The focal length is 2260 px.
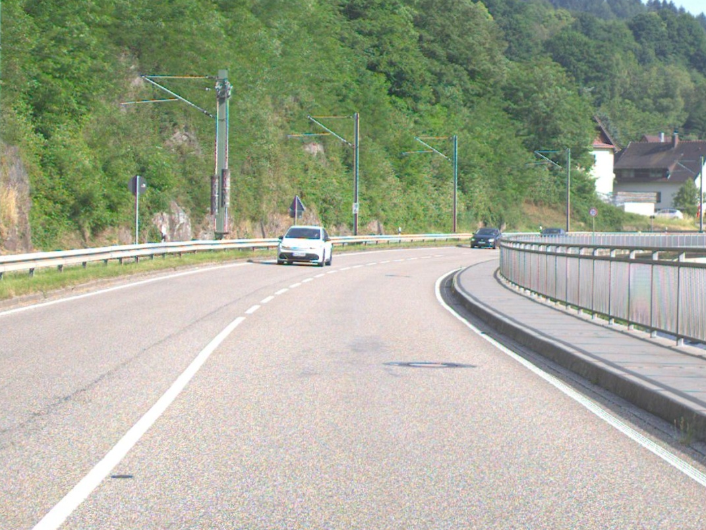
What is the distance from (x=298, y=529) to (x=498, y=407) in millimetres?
8592

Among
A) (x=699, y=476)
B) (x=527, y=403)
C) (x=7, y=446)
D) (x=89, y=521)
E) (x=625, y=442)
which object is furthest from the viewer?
(x=527, y=403)

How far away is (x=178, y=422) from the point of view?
17623 mm

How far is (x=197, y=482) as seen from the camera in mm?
13474

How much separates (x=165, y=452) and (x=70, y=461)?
91cm

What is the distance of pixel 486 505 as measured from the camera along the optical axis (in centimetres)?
1252

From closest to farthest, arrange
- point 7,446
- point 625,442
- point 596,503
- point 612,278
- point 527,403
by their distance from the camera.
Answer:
point 596,503
point 7,446
point 625,442
point 527,403
point 612,278

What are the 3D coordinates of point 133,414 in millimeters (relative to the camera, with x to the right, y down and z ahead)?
(-1762, 1187, 18156)

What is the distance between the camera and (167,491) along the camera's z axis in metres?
13.0

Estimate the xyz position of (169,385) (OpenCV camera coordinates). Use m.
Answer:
(-1.74, 1.14, 21.56)

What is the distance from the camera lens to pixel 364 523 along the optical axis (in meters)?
11.6

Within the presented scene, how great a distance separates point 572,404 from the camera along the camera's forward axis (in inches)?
794

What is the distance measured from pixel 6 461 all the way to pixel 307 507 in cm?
293

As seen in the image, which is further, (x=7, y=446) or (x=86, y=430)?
(x=86, y=430)

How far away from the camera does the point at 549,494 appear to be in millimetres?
13130

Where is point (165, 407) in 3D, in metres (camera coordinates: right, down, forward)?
(-1.58, 1.19, 19.01)

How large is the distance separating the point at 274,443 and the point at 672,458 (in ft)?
9.23

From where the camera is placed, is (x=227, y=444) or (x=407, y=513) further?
(x=227, y=444)

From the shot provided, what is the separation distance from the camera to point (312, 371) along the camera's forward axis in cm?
2433

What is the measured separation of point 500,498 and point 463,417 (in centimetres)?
559

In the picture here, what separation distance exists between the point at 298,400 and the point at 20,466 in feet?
20.1

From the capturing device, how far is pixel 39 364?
24.2 meters

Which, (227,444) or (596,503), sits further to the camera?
(227,444)
